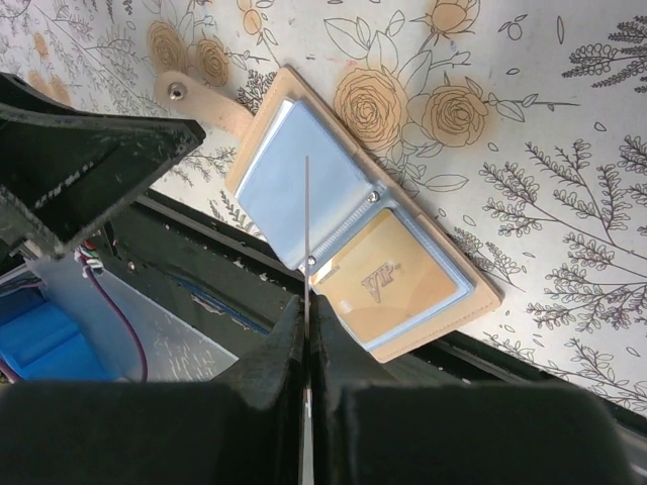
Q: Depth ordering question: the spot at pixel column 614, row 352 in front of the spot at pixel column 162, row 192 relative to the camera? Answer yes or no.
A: Yes
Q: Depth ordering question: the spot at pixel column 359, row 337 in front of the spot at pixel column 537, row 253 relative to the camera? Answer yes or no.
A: No
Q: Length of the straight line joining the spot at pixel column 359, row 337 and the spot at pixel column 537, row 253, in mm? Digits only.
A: 123
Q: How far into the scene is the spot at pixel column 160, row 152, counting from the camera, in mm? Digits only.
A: 208
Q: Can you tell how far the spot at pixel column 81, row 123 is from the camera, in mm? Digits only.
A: 196
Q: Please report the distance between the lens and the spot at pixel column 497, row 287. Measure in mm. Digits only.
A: 211
